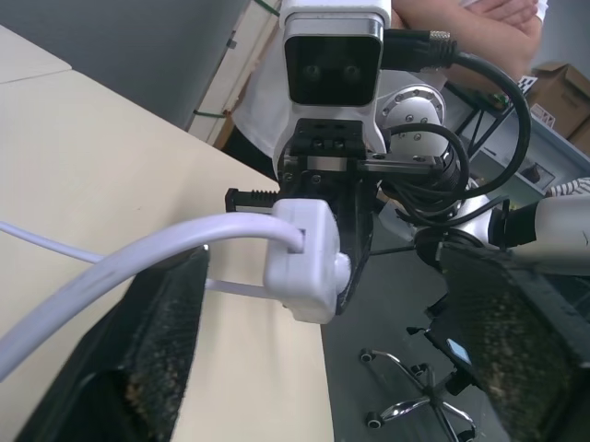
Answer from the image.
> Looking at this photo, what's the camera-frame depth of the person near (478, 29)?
622 mm.
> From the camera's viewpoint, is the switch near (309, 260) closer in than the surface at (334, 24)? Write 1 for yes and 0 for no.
1
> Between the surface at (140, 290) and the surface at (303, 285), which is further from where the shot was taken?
The surface at (303, 285).
